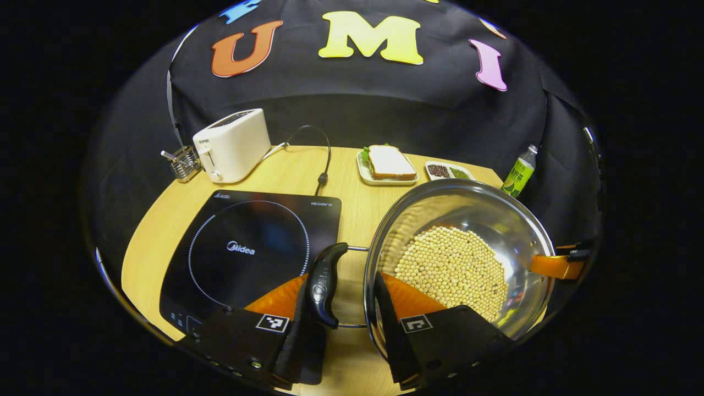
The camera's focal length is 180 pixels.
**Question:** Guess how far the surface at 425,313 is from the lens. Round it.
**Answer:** Approximately 6 centimetres.

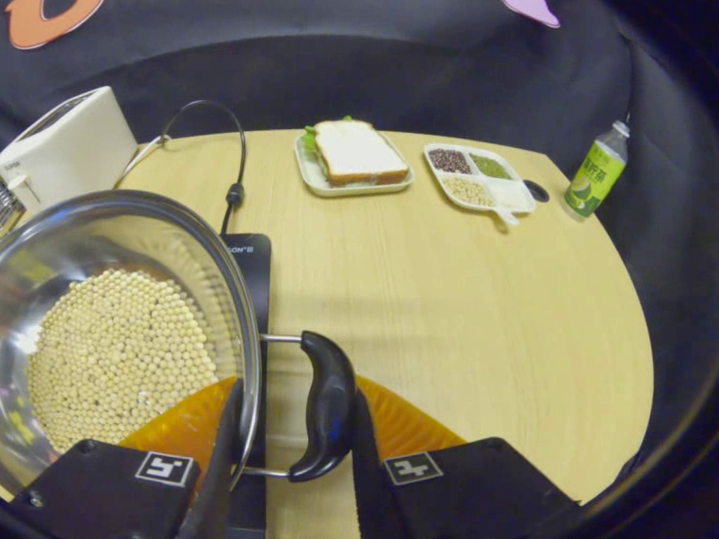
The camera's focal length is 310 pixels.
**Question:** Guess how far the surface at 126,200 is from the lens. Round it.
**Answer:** Approximately 15 centimetres.

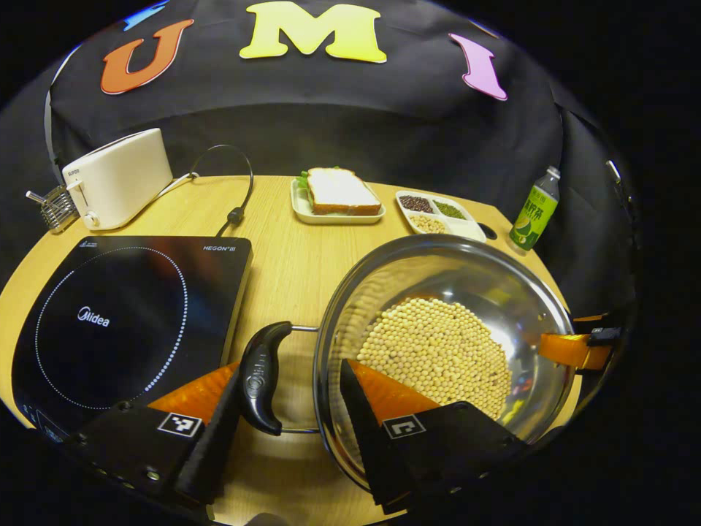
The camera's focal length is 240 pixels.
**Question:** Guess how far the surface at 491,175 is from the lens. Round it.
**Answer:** Approximately 55 centimetres.

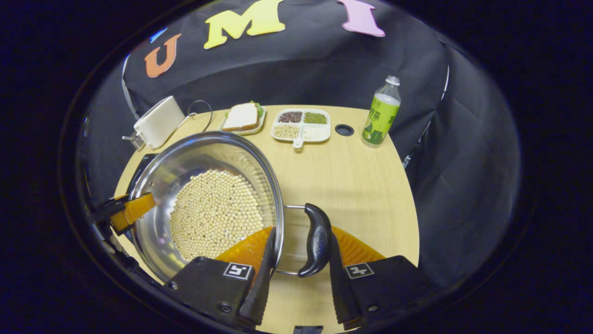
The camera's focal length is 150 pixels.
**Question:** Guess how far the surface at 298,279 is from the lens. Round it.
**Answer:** Approximately 19 centimetres.

